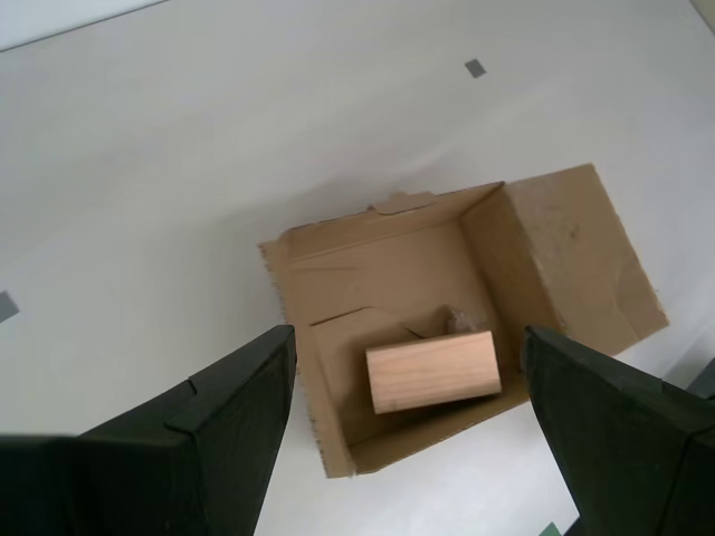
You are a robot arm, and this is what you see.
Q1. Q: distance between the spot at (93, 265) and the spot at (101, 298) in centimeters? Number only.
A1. 3.4

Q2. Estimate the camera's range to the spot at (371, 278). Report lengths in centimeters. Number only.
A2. 47.6

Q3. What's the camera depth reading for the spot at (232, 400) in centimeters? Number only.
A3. 6.9

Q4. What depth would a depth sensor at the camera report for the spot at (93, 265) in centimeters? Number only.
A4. 41.0

